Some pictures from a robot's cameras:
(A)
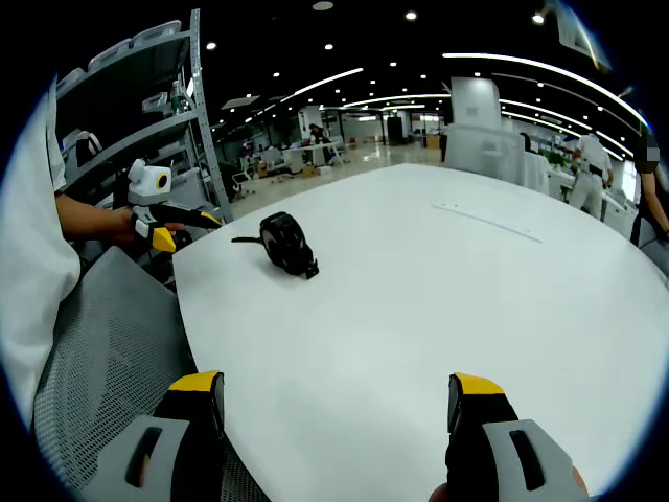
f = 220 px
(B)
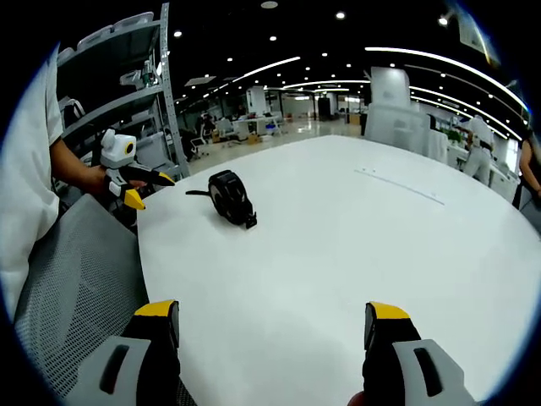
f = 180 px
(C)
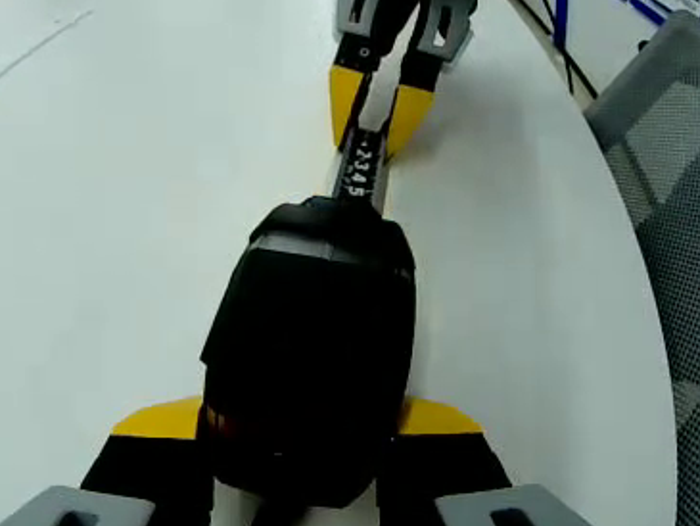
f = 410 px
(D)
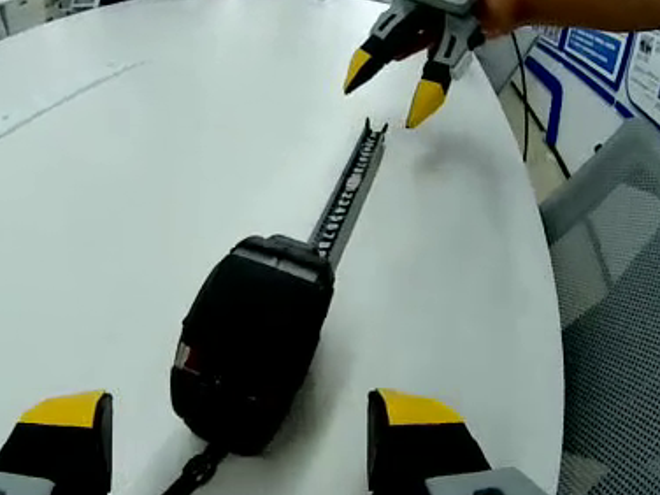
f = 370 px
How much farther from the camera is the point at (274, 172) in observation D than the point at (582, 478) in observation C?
17.4 cm
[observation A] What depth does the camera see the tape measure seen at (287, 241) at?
31.1 cm
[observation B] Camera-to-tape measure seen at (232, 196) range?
29.2 cm
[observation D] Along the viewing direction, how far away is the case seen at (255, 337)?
11.4 cm
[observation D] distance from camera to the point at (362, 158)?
33.7 cm
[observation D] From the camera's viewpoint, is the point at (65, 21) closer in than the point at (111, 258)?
Nope
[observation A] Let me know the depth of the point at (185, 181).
98.6 cm
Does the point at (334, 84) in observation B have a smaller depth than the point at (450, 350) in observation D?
Nope
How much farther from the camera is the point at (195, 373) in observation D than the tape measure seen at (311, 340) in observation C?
3.3 cm
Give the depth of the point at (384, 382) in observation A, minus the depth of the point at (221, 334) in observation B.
2.5 cm
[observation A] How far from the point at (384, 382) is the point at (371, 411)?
3.0 cm
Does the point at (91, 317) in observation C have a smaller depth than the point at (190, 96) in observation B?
Yep
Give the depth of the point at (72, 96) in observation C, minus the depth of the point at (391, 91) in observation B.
-253.4 cm
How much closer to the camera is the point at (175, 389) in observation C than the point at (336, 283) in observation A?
14.9 cm
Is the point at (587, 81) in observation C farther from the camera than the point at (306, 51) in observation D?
Yep
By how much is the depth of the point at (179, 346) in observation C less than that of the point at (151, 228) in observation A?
8.3 cm
